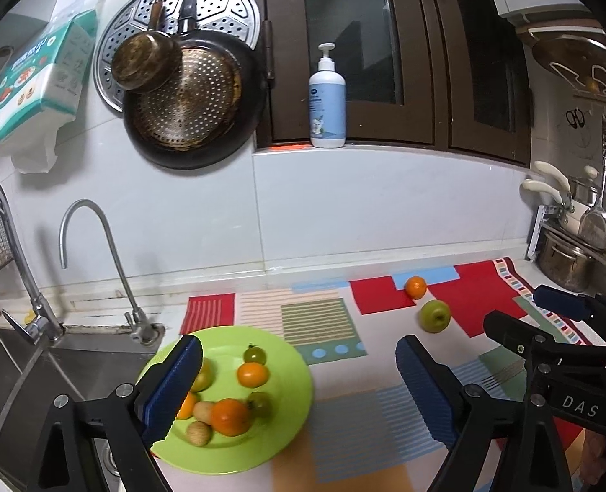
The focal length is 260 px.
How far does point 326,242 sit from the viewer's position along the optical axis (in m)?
0.456

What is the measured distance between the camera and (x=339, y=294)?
0.439 m

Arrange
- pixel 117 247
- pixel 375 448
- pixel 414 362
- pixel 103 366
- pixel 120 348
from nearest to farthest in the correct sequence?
pixel 414 362
pixel 375 448
pixel 103 366
pixel 120 348
pixel 117 247

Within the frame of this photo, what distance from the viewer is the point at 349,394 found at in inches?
10.25

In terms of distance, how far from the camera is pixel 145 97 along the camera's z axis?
10.68 inches

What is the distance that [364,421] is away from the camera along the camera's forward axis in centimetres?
22.4

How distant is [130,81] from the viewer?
0.225 m

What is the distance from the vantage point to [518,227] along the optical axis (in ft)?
1.693

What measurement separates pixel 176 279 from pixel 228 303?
114 mm

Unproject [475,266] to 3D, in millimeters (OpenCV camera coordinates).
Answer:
(389, 37, 485)

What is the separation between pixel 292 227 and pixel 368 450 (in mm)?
348

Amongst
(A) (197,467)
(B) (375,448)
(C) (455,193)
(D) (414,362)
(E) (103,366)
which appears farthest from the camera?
(C) (455,193)

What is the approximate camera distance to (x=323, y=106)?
1.211 feet

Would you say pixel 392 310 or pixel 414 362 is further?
pixel 392 310

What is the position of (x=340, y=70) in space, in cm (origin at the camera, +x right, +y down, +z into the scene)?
(7.2, -33.8, 40.6)

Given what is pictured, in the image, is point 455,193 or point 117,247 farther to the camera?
point 455,193

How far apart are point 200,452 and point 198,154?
14.78 inches

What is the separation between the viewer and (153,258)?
16.37 inches

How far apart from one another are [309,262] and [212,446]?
1.116 ft

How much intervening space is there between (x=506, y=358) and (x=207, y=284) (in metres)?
0.513

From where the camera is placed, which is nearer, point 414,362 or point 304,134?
point 414,362

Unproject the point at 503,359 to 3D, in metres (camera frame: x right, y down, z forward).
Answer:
(0.296, 0.158, 0.265)

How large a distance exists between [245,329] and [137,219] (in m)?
0.271
